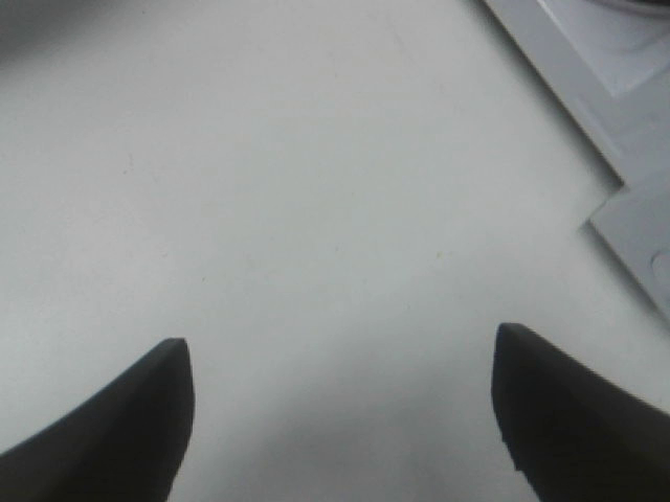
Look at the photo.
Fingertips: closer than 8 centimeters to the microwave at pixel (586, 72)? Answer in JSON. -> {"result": false}
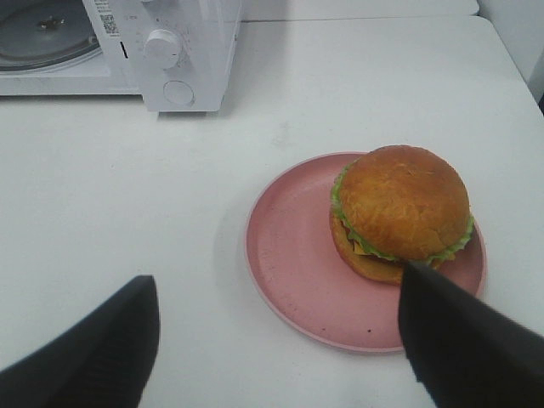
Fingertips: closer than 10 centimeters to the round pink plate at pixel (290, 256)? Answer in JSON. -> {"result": false}
